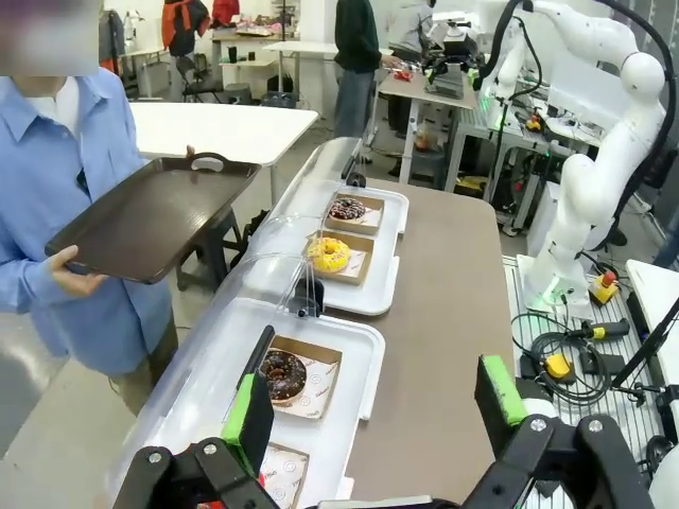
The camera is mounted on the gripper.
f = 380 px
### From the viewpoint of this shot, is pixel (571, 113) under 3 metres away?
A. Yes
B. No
A

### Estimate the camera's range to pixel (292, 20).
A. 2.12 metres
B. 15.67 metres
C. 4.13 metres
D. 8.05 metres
C

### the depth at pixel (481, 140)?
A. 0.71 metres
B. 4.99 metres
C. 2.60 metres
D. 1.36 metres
C

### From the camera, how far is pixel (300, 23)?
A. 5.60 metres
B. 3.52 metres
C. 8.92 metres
B

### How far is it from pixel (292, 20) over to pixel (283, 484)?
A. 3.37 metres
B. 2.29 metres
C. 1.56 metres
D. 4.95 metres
D

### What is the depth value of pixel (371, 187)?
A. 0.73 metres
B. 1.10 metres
B

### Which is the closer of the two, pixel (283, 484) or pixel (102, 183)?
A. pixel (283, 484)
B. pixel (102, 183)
A

